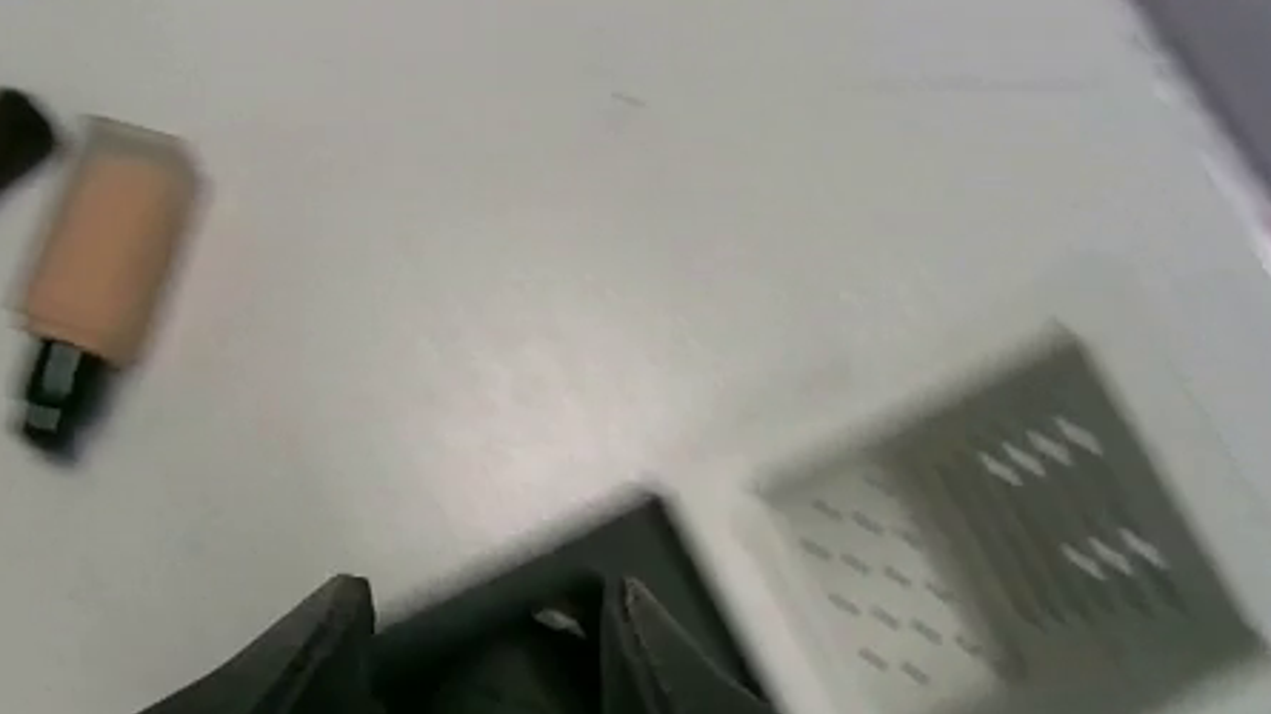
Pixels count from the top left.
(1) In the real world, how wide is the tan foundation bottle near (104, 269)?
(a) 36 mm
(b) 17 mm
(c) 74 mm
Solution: a
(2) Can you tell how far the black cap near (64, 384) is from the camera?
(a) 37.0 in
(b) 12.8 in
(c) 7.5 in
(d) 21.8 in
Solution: b
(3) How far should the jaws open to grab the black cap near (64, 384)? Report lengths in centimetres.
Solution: 2.2 cm.
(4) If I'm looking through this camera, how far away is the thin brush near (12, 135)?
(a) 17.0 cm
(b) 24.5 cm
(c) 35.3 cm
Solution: c
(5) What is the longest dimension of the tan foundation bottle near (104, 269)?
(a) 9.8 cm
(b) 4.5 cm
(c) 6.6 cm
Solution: a
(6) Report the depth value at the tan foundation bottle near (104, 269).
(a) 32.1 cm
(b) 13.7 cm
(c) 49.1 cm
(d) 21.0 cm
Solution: a
